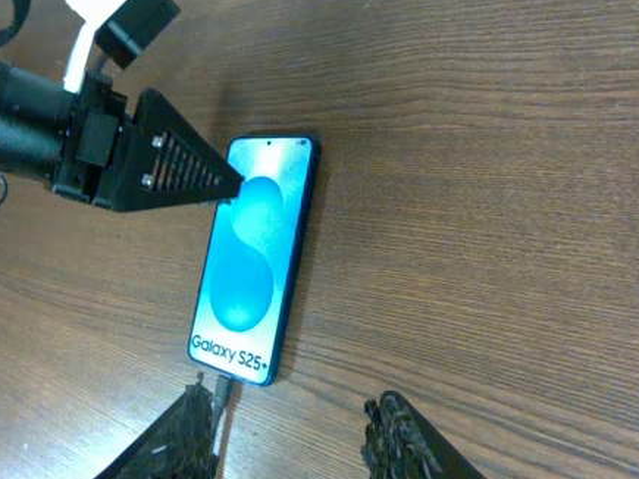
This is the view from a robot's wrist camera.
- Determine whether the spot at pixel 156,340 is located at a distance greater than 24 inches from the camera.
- no
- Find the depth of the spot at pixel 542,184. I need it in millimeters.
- It's roughly 235 millimeters from the lens.
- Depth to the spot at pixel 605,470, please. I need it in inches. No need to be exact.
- Looks like 8 inches.
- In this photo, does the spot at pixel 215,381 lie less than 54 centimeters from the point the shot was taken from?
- yes
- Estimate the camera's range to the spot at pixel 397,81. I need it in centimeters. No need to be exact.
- The depth is 29 centimeters.
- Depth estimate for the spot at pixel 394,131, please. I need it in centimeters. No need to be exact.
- I'd estimate 28 centimeters.
